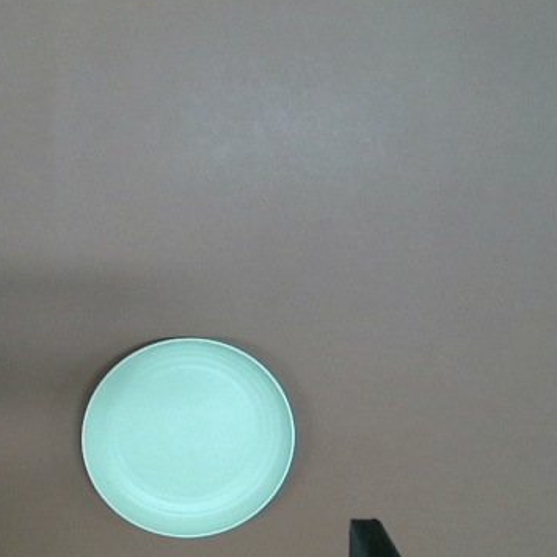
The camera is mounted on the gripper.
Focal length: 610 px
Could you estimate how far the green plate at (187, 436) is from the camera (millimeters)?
658 mm
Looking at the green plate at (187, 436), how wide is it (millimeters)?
227 mm
